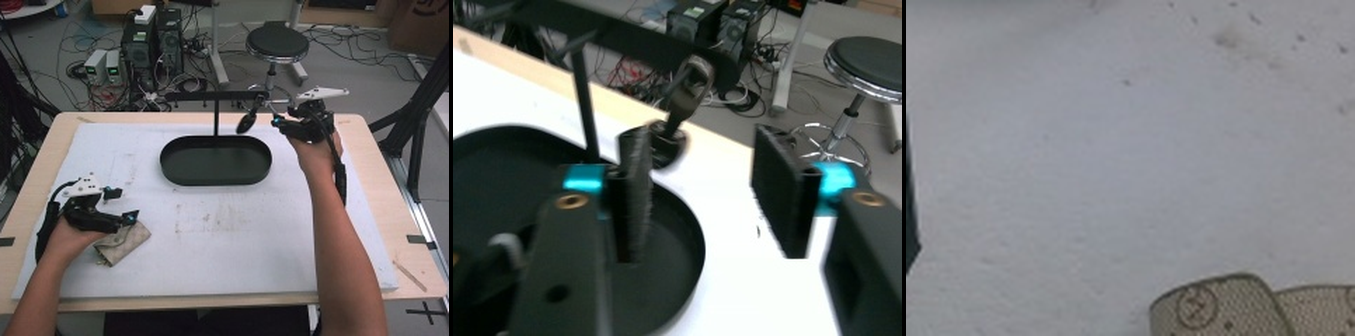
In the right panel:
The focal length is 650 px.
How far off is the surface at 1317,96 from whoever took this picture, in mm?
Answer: ~201 millimeters
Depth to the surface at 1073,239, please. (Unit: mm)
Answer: ~160 millimeters
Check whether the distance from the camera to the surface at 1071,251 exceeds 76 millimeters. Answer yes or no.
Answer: yes
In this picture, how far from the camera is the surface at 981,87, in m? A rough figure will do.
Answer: ~0.19 meters
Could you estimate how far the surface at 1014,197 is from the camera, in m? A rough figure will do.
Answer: ~0.17 meters
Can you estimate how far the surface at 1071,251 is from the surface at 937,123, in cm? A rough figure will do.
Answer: ~5 centimeters
